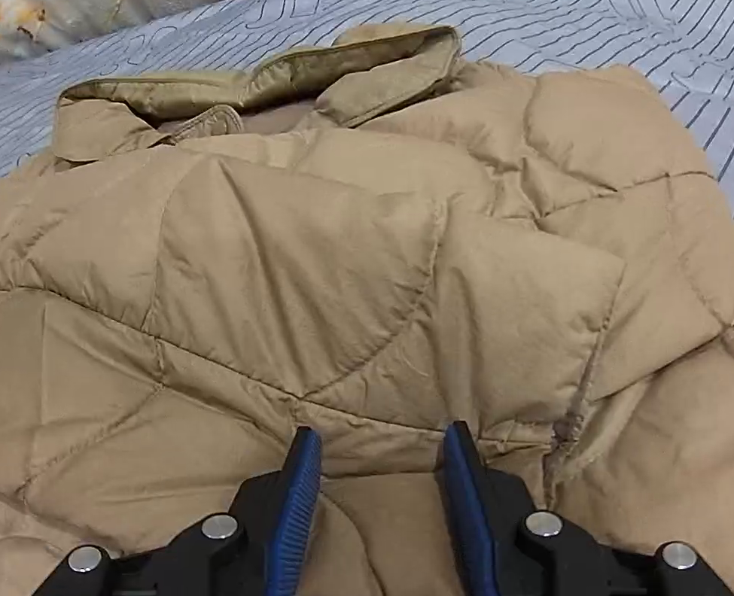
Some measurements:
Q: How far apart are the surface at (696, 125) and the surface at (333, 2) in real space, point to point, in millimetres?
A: roughly 378 millimeters
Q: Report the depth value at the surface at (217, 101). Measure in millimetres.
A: The depth is 269 millimeters.
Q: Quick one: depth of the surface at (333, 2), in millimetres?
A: Roughly 429 millimeters.
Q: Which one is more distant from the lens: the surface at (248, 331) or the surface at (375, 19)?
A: Probably the surface at (375, 19).
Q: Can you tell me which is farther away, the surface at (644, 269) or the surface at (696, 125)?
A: The farther one is the surface at (696, 125).
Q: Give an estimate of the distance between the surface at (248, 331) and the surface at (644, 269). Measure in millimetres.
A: That's roughly 118 millimeters.
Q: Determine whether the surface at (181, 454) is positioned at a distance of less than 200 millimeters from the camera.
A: yep
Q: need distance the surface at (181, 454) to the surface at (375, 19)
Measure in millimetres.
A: ~414 millimeters
